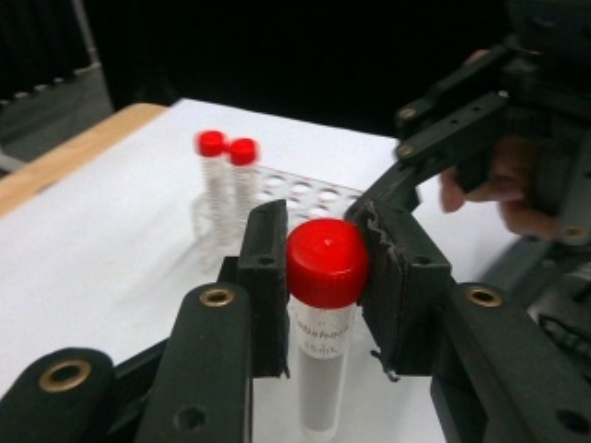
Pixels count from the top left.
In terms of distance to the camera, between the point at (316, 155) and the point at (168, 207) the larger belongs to the point at (316, 155).
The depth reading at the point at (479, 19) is 0.803 meters.
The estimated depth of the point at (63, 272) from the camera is 0.349 meters.
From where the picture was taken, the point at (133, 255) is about 0.366 meters away.
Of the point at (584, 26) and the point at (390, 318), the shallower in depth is the point at (390, 318).
